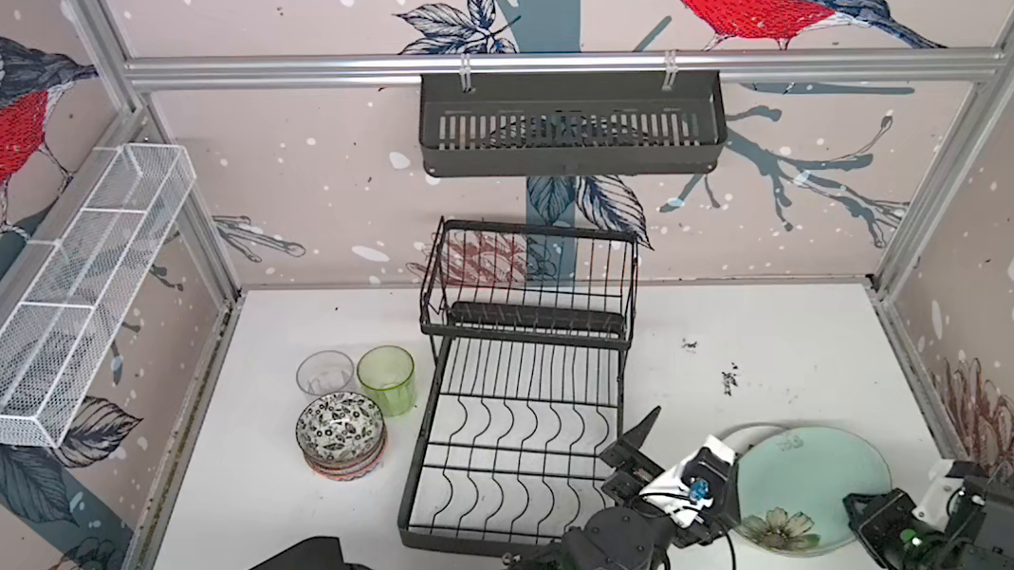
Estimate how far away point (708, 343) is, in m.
1.151
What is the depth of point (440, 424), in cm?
103.8
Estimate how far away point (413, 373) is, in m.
1.017
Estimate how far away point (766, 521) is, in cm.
87.0
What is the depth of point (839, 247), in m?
1.218
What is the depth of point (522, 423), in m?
1.027
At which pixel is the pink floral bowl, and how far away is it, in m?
(347, 427), 0.991 m
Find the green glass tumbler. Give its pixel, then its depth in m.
(384, 370), 1.023 m
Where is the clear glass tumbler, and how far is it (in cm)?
(335, 372), 105.7 cm
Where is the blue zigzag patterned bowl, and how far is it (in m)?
(363, 474), 0.950 m
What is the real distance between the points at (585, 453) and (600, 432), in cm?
4.3
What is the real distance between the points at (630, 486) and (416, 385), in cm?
46.6
